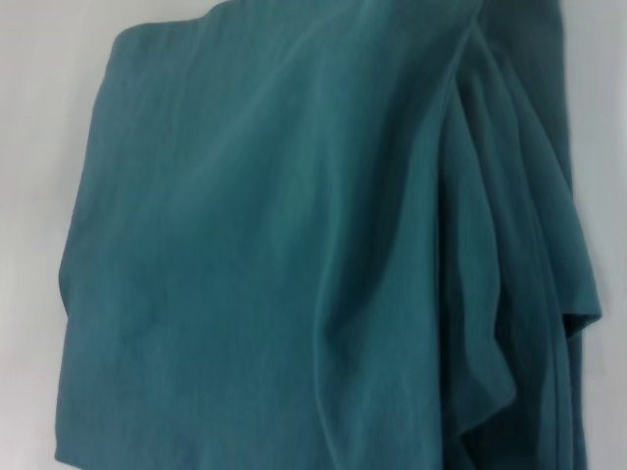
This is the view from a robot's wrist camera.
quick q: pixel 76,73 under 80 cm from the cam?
Yes.
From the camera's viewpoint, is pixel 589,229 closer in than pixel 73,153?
Yes.
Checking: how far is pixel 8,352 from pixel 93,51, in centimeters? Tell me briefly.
The distance from pixel 8,352 to pixel 93,51 is 21.3 cm.
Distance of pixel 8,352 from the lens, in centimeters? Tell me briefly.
By my estimate, pixel 8,352 is 40.7 cm from the camera.
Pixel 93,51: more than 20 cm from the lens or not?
Yes.
